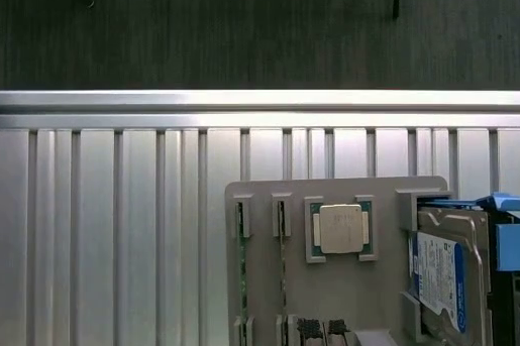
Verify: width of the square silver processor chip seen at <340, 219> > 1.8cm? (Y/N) Y
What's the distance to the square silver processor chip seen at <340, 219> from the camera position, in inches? 14.0in
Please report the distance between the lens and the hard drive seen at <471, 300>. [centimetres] 24.2cm
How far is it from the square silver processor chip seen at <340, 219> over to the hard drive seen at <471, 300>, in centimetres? 13.8cm
